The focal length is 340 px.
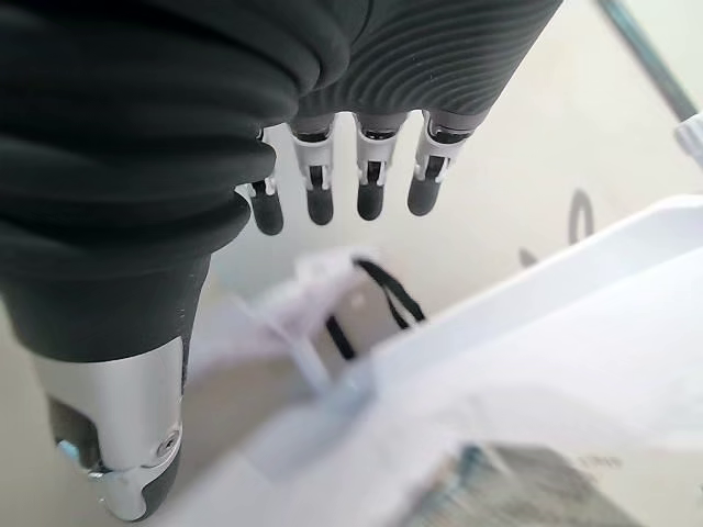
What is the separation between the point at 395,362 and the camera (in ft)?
1.374

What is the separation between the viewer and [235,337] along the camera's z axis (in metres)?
0.325
